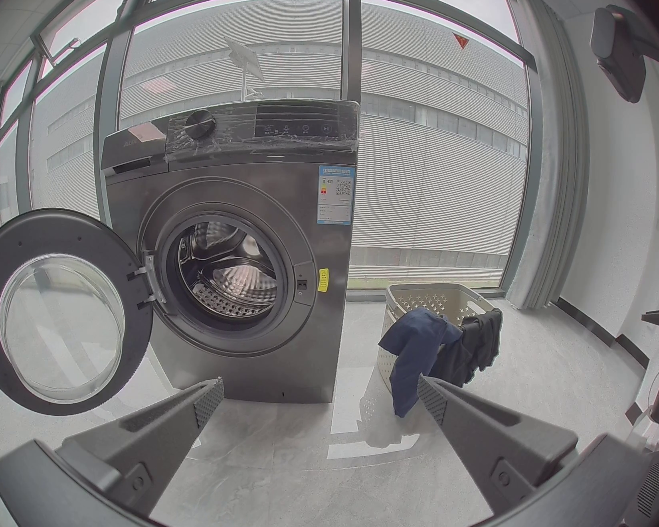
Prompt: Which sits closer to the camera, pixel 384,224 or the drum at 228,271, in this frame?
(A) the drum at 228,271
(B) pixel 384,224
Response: (A)

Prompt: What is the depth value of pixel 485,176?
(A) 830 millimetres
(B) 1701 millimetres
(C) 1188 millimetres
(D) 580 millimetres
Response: (C)

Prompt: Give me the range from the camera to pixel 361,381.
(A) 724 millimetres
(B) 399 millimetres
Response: (A)

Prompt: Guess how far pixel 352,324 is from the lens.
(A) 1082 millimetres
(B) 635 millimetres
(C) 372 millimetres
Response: (A)

